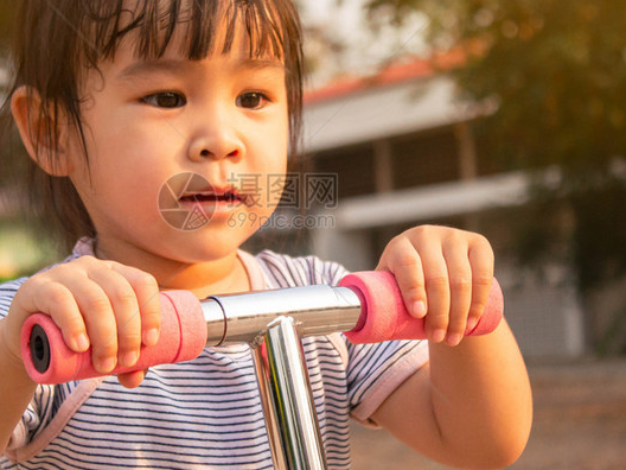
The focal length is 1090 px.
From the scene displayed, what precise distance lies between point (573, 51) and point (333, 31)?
292cm

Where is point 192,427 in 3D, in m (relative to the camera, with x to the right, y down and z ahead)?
(-0.16, 0.26, 1.45)

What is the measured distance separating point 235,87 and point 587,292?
16446mm

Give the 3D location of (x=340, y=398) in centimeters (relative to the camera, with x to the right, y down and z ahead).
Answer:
(4, 24, 159)

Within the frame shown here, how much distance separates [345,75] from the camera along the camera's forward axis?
2.31 m

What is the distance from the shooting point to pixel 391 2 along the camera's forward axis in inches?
306

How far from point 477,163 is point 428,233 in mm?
11769

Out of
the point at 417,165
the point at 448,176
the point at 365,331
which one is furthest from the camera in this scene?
the point at 417,165

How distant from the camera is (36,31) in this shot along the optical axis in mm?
1465

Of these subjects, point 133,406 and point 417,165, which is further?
point 417,165

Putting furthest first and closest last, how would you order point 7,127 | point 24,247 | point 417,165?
1. point 417,165
2. point 24,247
3. point 7,127

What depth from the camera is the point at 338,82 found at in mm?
2423

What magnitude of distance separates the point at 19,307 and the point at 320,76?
41.2 inches

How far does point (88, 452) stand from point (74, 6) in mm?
583

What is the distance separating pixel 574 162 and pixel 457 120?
2.74 metres

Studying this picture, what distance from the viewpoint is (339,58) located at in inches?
153

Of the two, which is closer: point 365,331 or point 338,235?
point 365,331

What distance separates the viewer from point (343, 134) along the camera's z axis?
6.09ft

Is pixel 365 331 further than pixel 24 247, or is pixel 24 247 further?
pixel 24 247

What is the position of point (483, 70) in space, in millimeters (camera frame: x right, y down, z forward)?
(1306, -1264, 8442)

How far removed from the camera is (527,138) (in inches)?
373

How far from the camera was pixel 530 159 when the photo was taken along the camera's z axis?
11323 millimetres

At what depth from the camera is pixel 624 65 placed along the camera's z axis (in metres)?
7.25
